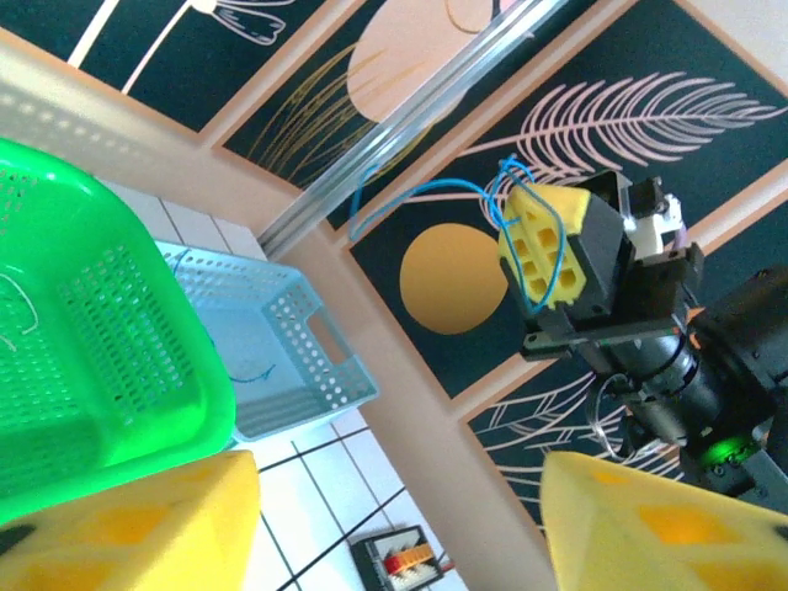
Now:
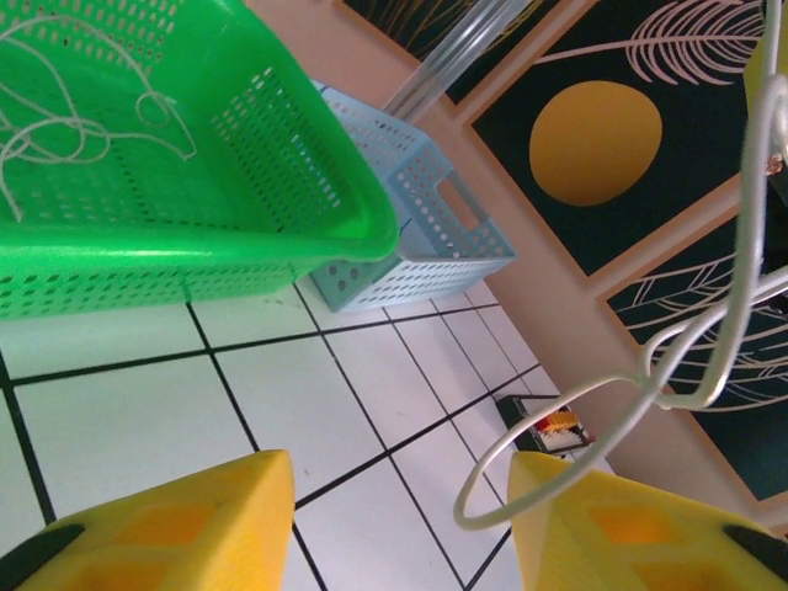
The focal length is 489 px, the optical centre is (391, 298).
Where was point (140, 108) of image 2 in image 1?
out of view
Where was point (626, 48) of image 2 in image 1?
[479, 199]
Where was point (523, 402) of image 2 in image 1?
[377, 543]
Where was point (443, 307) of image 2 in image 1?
[305, 446]
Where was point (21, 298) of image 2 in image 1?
out of view
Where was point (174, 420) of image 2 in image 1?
out of view
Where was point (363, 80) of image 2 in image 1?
[245, 207]
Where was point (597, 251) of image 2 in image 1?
[459, 376]
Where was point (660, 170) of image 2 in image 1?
[509, 307]
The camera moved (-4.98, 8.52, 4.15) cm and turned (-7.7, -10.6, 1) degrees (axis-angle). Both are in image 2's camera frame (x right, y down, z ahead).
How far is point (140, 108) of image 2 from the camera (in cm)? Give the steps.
Match in image 1: out of view, so can't triangulate
Depth by eye ~ 35.8 cm
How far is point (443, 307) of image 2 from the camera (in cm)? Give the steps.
Match in image 1: (305, 446)
Lens distortion: small
Corrected for the turn = (305, 446) rotated by (7.7, 10.6, -1) degrees = (400, 376)
Shift in y = 376 - 307 = 69 px
Pixels from centre = 376 - 298 = 78 px
Depth = (focal length * move down - pixels from centre * move ahead) / shift = (489 * 8.52 - 78 * 4.15) / 69 = (4166.28 - 323.7) / 69 = 3842.58 / 69 = 55.7 cm
